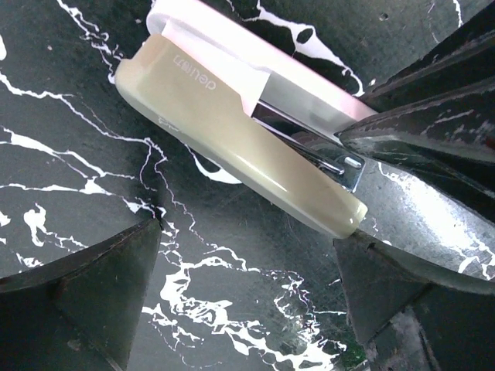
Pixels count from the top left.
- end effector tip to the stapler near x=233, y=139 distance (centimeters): 6
